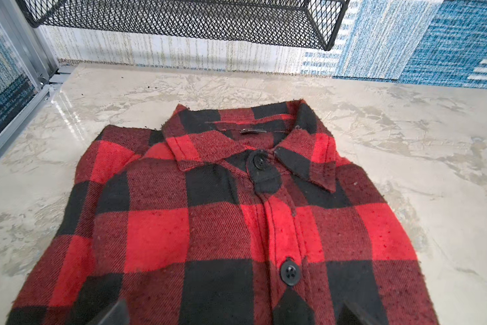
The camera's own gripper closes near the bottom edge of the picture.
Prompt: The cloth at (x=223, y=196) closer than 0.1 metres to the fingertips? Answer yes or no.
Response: yes

